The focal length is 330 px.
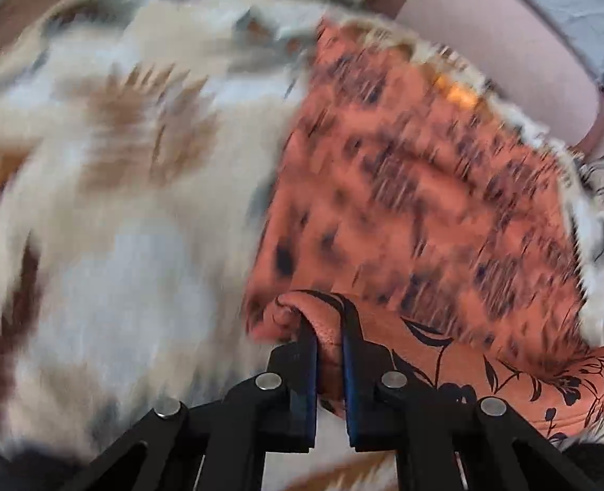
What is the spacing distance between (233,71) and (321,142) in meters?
0.128

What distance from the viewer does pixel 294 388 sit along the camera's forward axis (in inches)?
3.06

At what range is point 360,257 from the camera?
0.238 m

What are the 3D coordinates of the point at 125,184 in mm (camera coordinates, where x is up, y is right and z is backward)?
(43, -129, -209)

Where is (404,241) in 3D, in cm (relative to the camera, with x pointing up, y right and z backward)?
(0.3, 8.6, -26.2)

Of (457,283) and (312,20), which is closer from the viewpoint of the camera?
(457,283)

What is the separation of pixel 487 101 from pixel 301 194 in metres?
0.515

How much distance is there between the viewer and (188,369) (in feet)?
0.604

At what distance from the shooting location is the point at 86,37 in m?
0.246

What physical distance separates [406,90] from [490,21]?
1.320 feet

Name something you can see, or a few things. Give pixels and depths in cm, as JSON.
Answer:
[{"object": "pink bolster", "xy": [500, 30], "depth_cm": 49.1}]

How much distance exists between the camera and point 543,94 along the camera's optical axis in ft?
1.860

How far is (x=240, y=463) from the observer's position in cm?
5.1

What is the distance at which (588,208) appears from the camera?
1.816ft

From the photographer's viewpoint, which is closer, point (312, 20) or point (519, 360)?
point (519, 360)

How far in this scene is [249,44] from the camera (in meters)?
0.322

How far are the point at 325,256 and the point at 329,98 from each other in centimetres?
17.0
